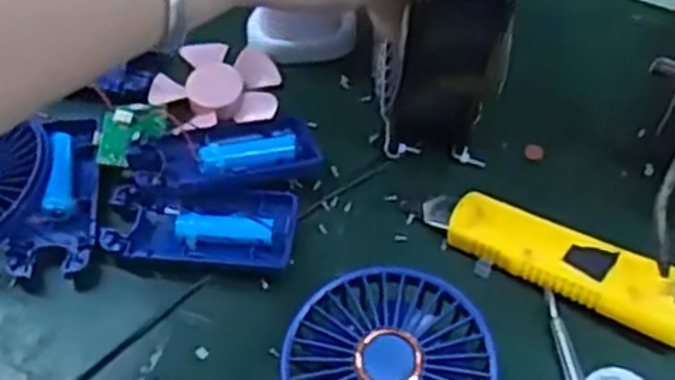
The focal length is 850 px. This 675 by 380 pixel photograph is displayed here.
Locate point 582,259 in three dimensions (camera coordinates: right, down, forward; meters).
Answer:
(0.113, 0.032, 0.401)

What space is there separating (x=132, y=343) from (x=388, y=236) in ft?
0.449

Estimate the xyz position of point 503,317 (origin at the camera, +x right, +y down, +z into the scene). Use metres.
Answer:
(0.078, 0.060, 0.406)

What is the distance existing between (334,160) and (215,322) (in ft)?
0.362

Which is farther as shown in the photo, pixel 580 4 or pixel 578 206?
pixel 580 4

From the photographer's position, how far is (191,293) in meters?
0.413

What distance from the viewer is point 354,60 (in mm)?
491

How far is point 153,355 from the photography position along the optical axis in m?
0.396

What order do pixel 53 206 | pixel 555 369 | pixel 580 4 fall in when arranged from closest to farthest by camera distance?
pixel 555 369 < pixel 53 206 < pixel 580 4

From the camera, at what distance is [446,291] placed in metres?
0.367

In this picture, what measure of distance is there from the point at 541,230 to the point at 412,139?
8.8 cm

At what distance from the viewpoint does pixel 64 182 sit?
434 millimetres

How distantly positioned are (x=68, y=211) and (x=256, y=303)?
0.111 m

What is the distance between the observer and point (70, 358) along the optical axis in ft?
1.298

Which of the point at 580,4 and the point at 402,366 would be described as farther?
the point at 580,4

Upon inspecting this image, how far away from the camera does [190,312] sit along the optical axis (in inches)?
16.09

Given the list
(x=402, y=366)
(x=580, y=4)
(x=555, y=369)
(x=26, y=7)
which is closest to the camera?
(x=26, y=7)

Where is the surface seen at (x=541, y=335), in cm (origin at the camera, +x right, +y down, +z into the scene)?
(9.3, 6.7, 39.7)

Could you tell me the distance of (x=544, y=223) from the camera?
41.2cm

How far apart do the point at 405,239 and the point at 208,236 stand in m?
0.098

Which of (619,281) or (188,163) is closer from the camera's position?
(619,281)

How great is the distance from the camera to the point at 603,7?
495 millimetres

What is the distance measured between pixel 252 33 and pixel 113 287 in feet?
0.558
